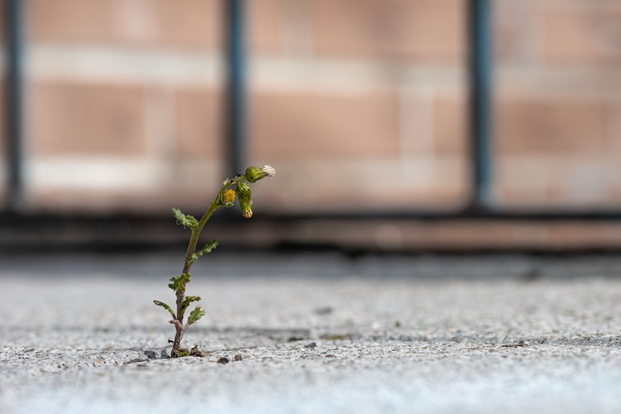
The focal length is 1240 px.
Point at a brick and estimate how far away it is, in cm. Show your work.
Position in the image: (325, 125)
Opposite edges: (250, 124), (398, 124)
Apparent span = 398 − 250 = 148 px
Physical span ≈ 19.9 cm
Distance from the camera = focal length × physical span / apparent span = 1240 × 19.9 / 148 = 166.7 cm
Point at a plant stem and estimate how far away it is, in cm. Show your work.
Position in the image: (187, 270)
Opposite edges: (171, 354), (214, 201)
Apparent span = √((214 − 171)² + (354 − 201)²) = 159 px
Physical span ≈ 6.8 cm
Distance from the camera = focal length × physical span / apparent span = 1240 × 6.8 / 159 = 53.0 cm
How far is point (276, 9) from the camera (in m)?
1.645
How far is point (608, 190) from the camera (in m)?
2.075
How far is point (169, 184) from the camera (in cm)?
160.5
